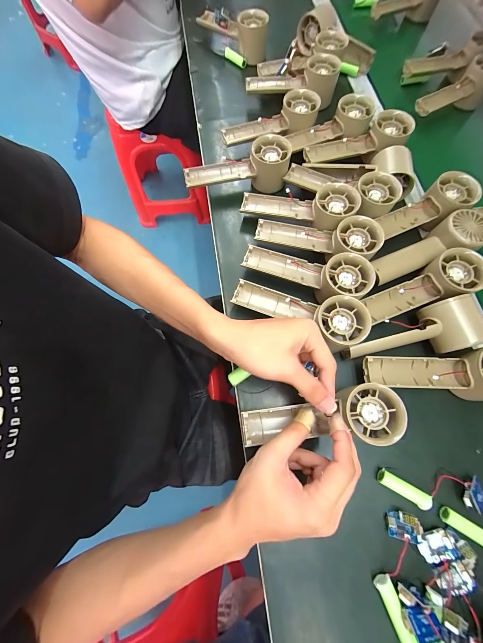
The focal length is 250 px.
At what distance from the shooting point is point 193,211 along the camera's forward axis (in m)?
1.216

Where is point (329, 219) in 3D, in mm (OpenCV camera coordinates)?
(114, -131, 319)

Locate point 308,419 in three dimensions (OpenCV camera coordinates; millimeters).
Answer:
(64, 94, 237)

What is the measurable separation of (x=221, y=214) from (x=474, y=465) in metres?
0.453

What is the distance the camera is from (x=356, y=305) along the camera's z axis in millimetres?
278

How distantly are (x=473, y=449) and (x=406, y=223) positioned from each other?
0.290 meters

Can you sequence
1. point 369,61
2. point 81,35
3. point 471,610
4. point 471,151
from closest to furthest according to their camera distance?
point 471,610 → point 369,61 → point 81,35 → point 471,151

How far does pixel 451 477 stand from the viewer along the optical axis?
0.264 m

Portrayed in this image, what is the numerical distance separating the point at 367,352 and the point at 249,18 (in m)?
0.657

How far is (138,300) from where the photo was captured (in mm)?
287

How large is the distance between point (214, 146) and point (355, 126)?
0.232 m

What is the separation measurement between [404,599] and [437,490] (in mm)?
101

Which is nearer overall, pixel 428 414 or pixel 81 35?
pixel 428 414

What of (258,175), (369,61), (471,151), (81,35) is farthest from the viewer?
(471,151)

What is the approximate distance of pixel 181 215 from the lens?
4.413 feet

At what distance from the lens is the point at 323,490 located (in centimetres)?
18.9

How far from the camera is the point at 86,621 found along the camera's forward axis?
0.225 meters

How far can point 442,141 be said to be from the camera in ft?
1.636

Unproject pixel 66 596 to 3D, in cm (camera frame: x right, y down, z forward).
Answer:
(-16.5, 26.0, 23.4)

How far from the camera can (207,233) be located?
1354 millimetres

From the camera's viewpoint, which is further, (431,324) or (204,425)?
(204,425)

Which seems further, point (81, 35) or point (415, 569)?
point (81, 35)

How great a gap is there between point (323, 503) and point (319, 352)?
4.62 inches
